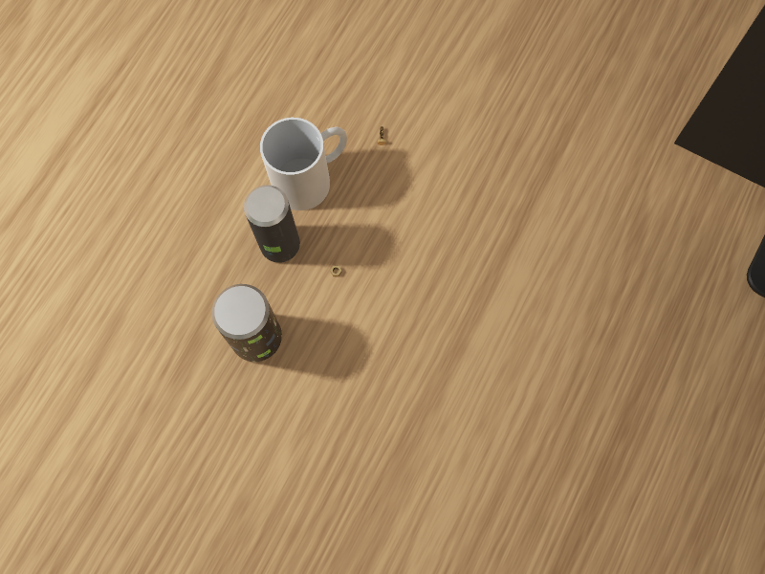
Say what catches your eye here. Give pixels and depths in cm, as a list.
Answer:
- mug [296,154]: 115.2 cm

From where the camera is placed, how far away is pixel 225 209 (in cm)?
114.7

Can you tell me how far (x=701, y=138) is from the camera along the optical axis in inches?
40.07

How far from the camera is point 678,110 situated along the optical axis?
1182 mm

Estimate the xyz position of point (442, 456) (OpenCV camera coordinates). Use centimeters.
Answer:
(7.3, 20.6, 104.3)

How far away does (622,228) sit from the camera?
113.0 centimetres

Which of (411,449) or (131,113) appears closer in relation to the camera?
(411,449)

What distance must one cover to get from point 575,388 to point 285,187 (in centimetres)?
44.0

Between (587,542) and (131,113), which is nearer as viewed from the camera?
(587,542)

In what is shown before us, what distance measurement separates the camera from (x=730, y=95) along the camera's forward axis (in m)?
0.926

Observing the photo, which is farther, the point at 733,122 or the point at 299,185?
the point at 299,185

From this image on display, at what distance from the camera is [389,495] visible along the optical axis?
40.53 inches

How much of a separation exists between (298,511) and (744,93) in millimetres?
687

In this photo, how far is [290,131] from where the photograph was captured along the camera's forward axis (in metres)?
1.091

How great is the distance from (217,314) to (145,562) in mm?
309

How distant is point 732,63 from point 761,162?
163 mm

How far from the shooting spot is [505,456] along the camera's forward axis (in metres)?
1.041

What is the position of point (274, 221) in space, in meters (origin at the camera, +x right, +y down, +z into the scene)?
(-0.125, -0.076, 0.998)
